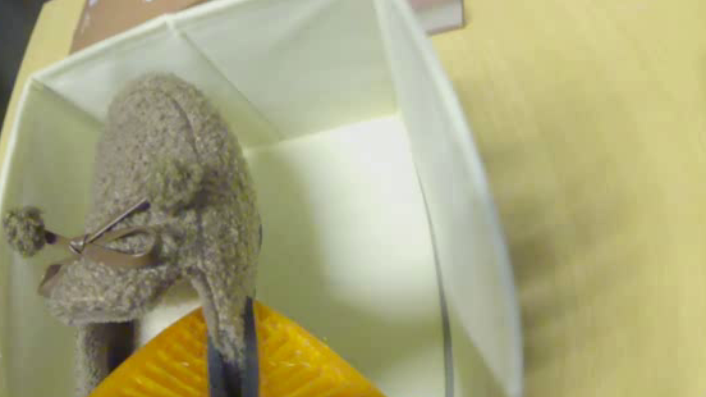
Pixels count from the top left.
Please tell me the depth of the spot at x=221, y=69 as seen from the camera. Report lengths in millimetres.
approximately 201 mm

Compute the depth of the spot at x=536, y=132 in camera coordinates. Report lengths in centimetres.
approximately 29.1 cm

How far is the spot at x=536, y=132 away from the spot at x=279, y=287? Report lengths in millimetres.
approximately 222 mm

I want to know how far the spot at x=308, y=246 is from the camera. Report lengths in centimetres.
approximately 27.2 cm

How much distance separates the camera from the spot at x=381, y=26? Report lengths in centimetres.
approximately 18.3 cm

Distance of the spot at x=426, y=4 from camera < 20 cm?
no

